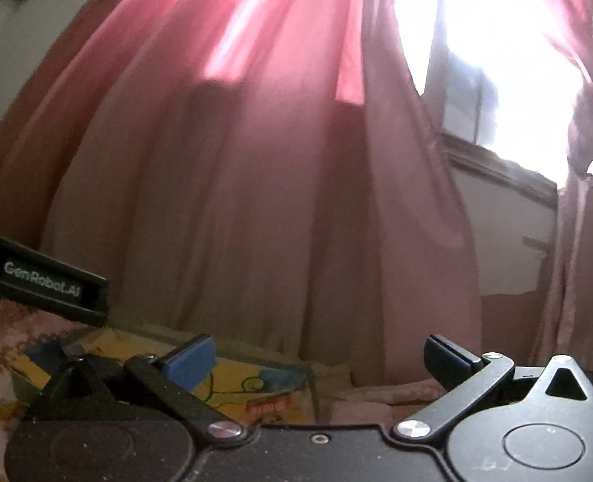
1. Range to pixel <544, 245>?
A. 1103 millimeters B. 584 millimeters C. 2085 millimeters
B
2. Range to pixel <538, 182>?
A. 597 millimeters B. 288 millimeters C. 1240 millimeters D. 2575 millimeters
A
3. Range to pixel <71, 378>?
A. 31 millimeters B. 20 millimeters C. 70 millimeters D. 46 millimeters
C
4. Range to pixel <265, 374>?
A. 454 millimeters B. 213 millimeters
A
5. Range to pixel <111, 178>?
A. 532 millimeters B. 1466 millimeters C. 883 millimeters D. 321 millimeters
A
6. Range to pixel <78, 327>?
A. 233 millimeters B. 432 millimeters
B
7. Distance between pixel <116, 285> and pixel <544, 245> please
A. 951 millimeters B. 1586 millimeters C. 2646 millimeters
A
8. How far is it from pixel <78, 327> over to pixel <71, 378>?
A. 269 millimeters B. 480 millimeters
B
